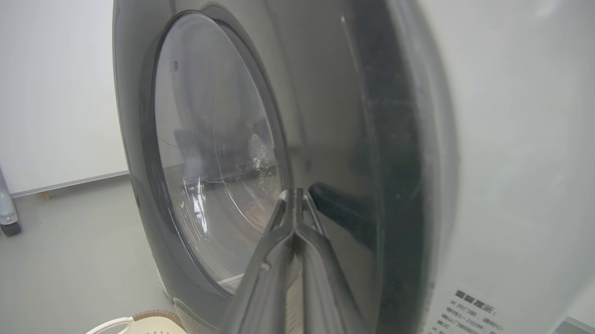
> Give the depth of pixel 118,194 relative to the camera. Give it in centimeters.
104.7 cm
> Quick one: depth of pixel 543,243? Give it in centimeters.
10.6 cm
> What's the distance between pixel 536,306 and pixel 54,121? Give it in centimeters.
135.2 cm
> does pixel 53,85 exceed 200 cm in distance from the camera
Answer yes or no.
no
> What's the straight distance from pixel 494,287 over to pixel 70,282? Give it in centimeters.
91.7 cm
